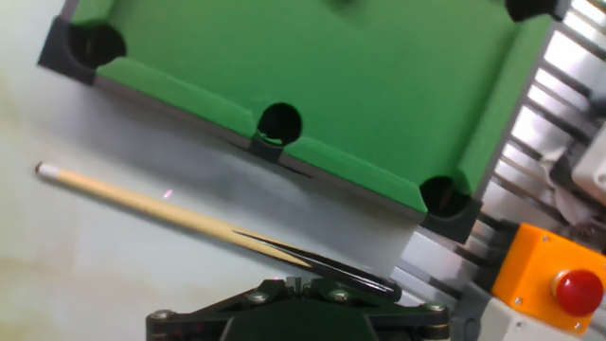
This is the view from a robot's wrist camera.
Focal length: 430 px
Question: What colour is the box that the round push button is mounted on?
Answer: The box under the button is orange.

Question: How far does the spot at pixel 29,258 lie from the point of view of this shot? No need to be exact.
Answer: 38 cm

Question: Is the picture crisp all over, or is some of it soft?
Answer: Somewhat soft and blurry in places.

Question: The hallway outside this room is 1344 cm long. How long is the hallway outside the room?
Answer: 1344 cm.

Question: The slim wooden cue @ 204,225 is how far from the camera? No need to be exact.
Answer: 38 cm

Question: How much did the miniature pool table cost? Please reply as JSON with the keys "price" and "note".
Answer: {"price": null, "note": "The photo doesn't show what it cost, so I can't tell."}

